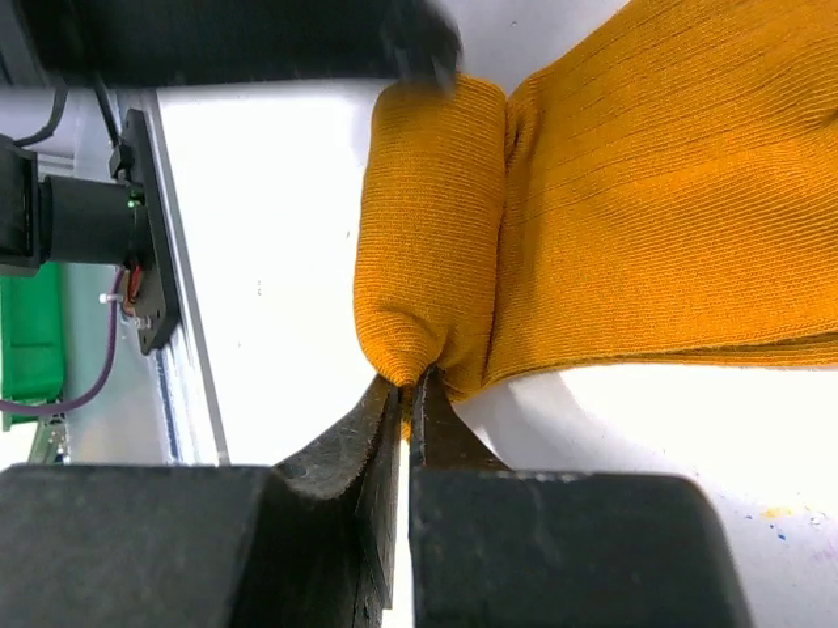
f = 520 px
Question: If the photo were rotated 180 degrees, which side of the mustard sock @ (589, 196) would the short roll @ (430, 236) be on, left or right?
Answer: right

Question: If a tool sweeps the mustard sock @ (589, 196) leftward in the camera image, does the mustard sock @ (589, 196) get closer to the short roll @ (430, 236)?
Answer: yes

